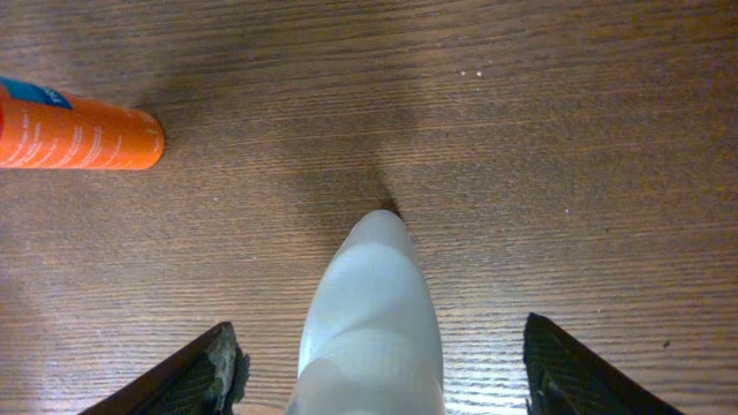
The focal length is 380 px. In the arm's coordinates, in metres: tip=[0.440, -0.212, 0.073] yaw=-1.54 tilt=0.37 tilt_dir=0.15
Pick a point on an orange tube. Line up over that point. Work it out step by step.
Orange tube: pixel (65, 131)
Where the gripper would land: (374, 271)
Offset right in the picture ≈ -0.100 m
Offset up in the picture ≈ 0.057 m
Picture right, in the arm's axes = (cos(yaw), sin(yaw)) = (cos(-1.54), sin(-1.54)) = (0.031, -1.000)
Picture up, in the arm's axes = (-sin(yaw), cos(yaw)) = (1.000, 0.031)
Move = offset right × picture right + offset up × picture up = -0.100 × (0.031, -1.000) + 0.057 × (1.000, 0.031) = (0.054, 0.102) m
Target = tip + move = (0.440, -0.212) + (0.054, 0.102) = (0.494, -0.110) m
Length of the move = √(0.054² + 0.102²) = 0.115 m
Lined up already (within 0.02 m)? 0.115 ≥ 0.02, so no
